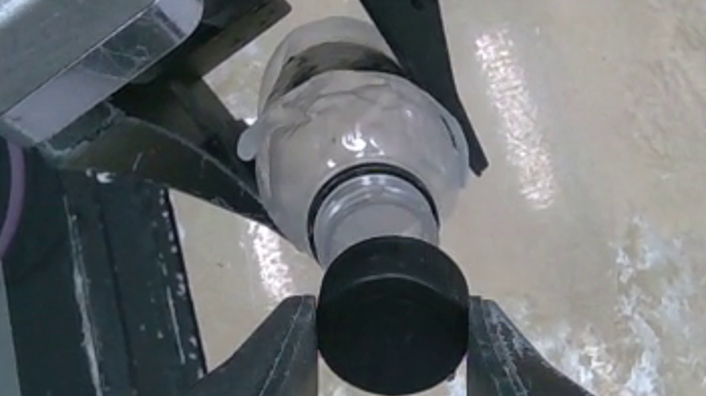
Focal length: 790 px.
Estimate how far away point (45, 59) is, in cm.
12.3
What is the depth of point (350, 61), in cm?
22.6
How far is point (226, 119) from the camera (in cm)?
25.3
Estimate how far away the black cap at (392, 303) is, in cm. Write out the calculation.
Real size ≈ 3.0 cm
Edge pixels: (392, 238), (392, 394)
Size in pixels = 394 − 238 = 156 px
Distance from the camera = focal length × real size / size in pixels = 790 × 3.0 / 156 = 15.2 cm
